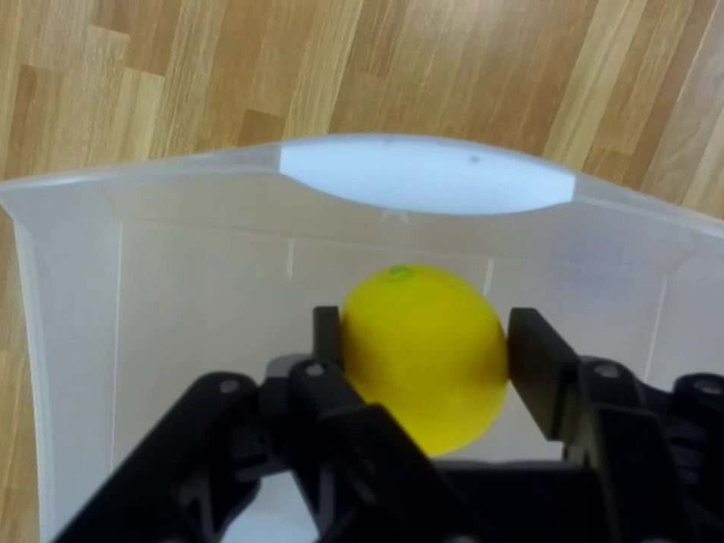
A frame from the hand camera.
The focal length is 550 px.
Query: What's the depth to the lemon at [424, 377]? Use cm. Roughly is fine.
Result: About 15cm
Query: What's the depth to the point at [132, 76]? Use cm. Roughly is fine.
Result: About 34cm
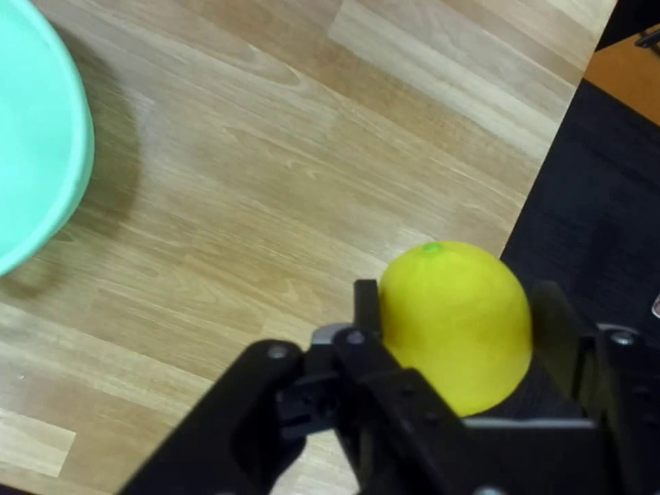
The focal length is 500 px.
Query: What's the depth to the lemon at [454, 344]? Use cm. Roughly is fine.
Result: About 14cm
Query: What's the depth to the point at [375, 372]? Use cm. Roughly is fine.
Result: About 10cm
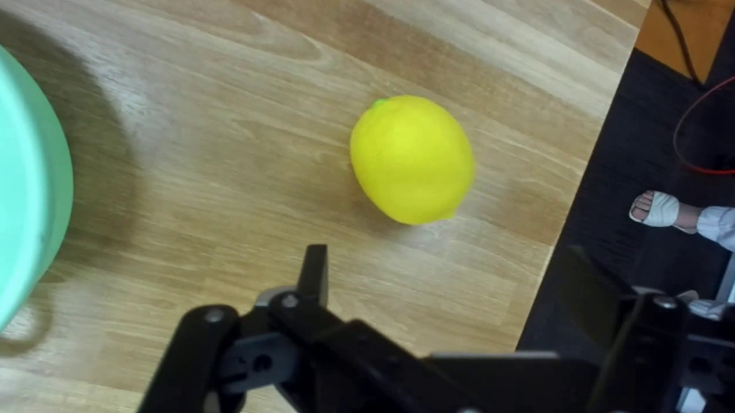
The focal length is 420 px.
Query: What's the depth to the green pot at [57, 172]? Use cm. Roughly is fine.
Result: About 15cm
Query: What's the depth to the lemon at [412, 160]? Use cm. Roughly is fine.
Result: About 17cm
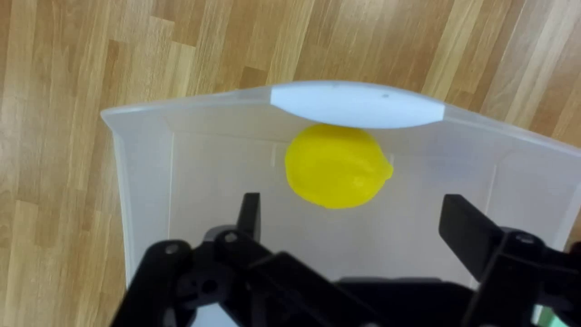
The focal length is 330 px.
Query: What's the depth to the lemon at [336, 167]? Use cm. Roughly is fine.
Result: About 20cm
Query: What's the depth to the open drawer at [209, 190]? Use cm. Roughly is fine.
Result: About 24cm
